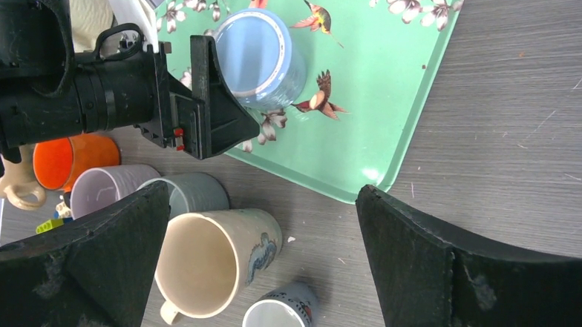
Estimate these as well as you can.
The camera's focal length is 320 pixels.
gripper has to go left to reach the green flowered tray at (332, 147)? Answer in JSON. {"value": false}
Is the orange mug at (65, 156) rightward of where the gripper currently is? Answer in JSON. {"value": false}
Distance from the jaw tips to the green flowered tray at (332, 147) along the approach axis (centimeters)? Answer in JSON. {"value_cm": 16.8}
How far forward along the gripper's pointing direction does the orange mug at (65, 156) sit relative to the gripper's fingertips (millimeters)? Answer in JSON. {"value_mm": 219}
